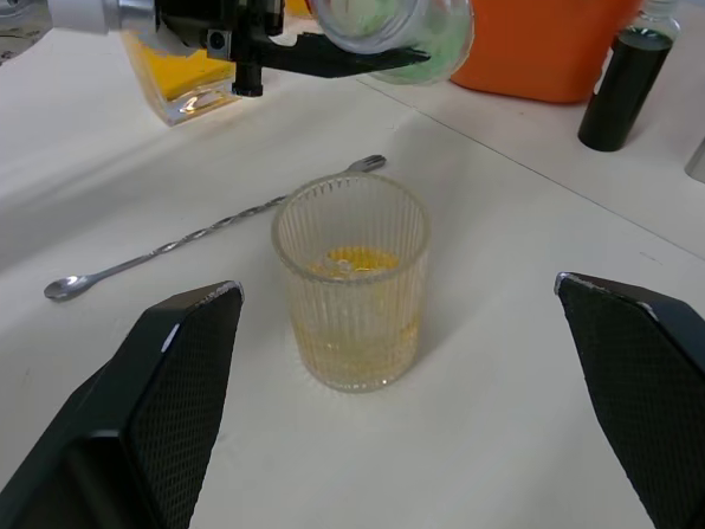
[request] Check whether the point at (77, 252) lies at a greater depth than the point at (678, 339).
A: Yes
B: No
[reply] A
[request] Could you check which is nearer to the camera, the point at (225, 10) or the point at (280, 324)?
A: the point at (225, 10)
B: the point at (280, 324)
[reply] A
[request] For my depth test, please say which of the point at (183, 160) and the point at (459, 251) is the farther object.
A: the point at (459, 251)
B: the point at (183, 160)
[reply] B
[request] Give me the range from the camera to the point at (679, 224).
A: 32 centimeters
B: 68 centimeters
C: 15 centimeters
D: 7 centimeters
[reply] A
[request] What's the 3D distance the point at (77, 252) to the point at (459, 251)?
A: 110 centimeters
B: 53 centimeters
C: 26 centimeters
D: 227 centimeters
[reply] C
